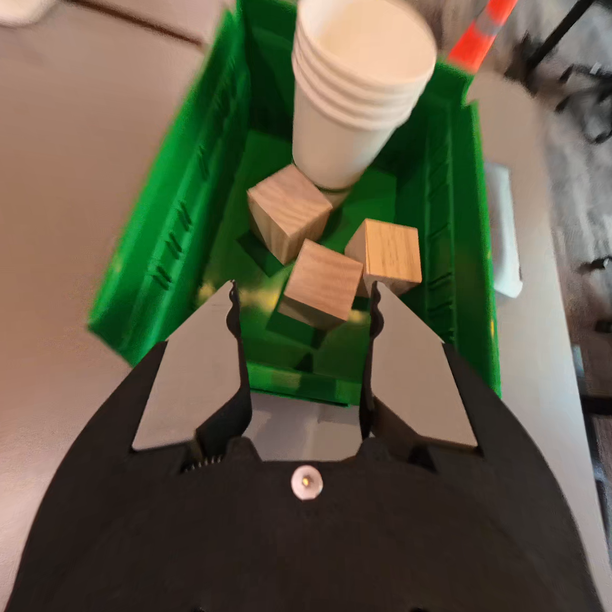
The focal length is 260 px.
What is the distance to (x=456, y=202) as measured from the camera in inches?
8.20

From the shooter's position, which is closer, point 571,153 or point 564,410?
point 564,410

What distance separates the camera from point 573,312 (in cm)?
133.4

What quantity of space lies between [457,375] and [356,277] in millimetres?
132

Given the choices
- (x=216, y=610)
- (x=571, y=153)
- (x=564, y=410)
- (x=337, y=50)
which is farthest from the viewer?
(x=571, y=153)

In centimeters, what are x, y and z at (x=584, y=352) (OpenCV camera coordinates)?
(138.2, 22.8, 127.3)

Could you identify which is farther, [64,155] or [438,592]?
[64,155]

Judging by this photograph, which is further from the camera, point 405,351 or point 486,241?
point 486,241

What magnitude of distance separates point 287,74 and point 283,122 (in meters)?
0.043

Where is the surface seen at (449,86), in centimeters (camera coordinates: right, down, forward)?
(13.1, -20.0, 23.4)

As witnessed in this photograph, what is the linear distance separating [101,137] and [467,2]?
10.732 ft

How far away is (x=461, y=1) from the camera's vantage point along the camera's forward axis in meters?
2.046

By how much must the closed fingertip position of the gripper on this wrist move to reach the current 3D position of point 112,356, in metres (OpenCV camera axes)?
(-0.150, 0.053, 0.047)

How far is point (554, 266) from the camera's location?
0.324 meters

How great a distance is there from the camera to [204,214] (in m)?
0.205

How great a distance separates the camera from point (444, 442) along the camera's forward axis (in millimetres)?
61

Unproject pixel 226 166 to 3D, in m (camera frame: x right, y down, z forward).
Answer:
(-0.073, -0.129, 0.238)

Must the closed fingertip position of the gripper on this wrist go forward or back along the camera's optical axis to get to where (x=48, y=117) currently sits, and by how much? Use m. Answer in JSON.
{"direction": "forward", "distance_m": 0.092}

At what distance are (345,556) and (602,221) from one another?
8.205ft

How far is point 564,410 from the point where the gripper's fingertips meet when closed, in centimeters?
31.8

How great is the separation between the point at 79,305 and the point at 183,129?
0.159m

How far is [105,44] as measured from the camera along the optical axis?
0.924 ft

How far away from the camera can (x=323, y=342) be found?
235 millimetres

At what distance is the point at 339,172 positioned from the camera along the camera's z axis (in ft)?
0.704

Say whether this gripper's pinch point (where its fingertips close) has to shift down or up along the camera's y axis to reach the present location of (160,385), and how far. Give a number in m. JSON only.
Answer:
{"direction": "down", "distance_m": 0.037}

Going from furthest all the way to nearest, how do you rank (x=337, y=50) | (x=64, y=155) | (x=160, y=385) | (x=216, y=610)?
(x=64, y=155)
(x=337, y=50)
(x=160, y=385)
(x=216, y=610)

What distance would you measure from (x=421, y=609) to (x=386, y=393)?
0.040 metres
